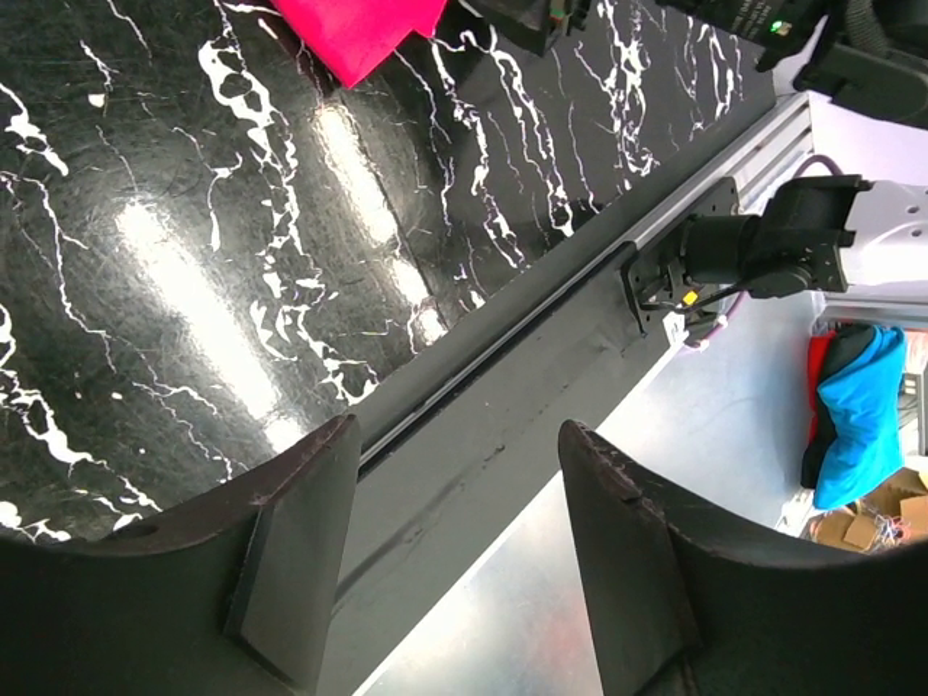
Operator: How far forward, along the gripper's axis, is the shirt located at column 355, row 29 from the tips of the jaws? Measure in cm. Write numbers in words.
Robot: twenty-four centimetres
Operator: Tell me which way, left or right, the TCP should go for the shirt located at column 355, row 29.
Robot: left
